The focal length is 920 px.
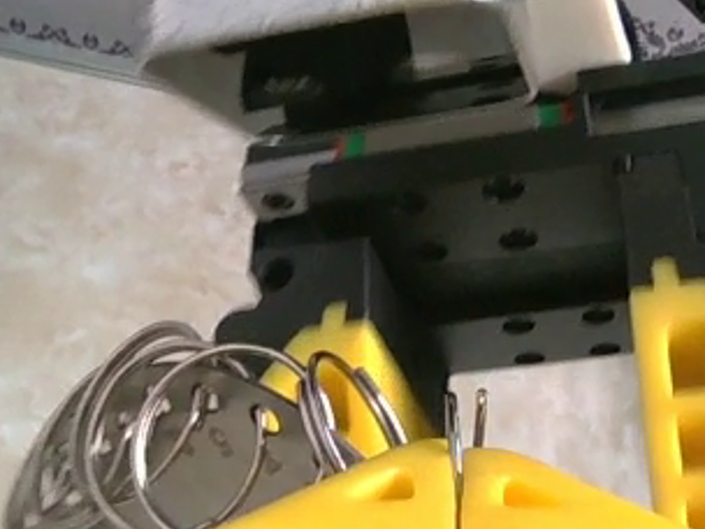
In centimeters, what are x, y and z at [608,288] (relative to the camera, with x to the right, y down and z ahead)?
(5.0, 0.5, 17.5)

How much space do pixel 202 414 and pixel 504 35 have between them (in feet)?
0.201

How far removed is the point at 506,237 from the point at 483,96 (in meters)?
0.027

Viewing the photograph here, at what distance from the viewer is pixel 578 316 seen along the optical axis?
0.585 ft

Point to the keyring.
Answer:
(170, 444)

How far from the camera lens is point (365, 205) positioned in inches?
6.05

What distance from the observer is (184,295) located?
57.6 centimetres

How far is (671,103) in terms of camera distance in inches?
5.81

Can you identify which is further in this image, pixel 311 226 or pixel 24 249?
pixel 24 249

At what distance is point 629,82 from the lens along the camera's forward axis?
0.147 metres

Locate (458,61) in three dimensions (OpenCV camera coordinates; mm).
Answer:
(14, -28, 122)

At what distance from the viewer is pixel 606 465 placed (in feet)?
1.792

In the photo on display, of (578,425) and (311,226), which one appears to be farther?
(578,425)

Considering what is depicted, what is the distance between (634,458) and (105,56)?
52.9cm

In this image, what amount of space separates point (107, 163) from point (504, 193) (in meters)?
0.528

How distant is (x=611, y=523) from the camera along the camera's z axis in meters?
0.075

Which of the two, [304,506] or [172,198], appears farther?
[172,198]

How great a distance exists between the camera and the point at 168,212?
62.1 centimetres
